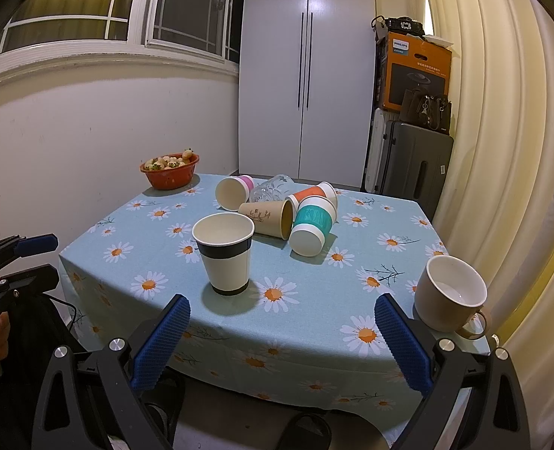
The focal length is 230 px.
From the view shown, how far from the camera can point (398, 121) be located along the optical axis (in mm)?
1080

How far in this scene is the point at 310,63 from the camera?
135.8 centimetres

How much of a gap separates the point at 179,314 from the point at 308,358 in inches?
7.76

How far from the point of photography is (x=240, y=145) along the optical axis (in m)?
1.80

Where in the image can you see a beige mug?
(449, 294)

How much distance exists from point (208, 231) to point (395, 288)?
11.01 inches

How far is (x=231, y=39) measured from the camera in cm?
130.2

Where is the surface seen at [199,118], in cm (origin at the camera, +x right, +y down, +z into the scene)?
(-47.3, -65.3, 124.1)

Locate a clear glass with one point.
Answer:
(272, 189)

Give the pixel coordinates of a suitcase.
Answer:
(415,172)

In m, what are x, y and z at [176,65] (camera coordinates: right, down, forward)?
(-0.511, -0.817, 0.888)

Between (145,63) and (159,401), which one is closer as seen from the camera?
(159,401)

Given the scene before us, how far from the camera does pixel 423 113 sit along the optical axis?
3.123 ft

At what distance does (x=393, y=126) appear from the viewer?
1.09 metres

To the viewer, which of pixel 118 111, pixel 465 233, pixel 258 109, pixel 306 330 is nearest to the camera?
pixel 306 330

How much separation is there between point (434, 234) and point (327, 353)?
0.40 meters

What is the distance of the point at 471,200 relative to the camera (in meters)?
0.82

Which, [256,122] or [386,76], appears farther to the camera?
[256,122]

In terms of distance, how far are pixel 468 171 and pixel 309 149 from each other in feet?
3.77

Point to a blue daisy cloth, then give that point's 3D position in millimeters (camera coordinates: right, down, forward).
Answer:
[321,322], at (54, 118, 258)

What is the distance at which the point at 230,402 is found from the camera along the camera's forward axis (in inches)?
18.68
